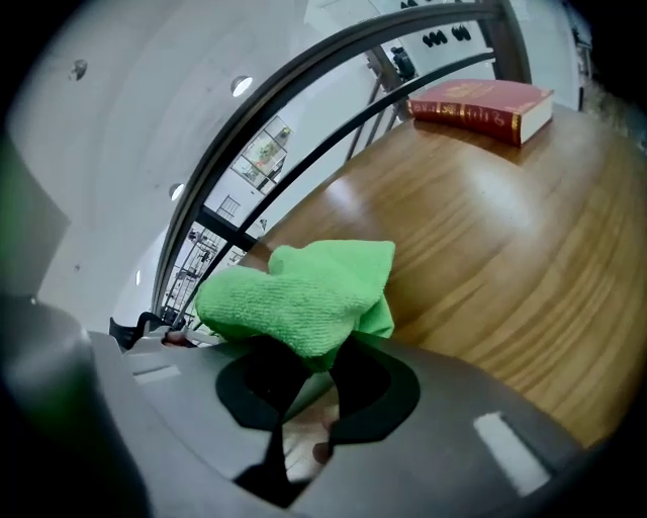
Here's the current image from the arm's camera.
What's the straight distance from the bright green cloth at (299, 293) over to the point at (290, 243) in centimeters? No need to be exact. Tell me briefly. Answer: Close to 26 cm.
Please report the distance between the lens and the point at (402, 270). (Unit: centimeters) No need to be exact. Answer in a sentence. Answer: The point at (402, 270) sits about 15 cm away.
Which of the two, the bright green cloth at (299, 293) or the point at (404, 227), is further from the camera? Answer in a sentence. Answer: That's the point at (404, 227).
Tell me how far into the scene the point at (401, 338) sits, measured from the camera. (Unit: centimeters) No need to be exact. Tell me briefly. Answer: Close to 12 cm.
